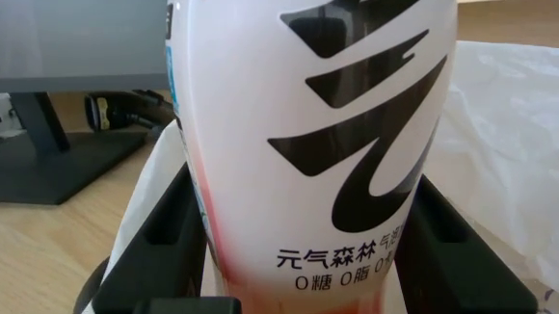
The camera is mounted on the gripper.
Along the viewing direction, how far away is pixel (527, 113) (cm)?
It's roughly 12.9 centimeters from the lens.

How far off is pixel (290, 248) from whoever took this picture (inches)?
It's roughly 2.8 inches from the lens.

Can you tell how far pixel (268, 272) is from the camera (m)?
Around 0.076 meters.

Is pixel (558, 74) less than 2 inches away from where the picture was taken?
No.

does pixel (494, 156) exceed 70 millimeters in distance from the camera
Yes.

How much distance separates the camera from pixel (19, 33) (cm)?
32.6 centimeters, roughly.

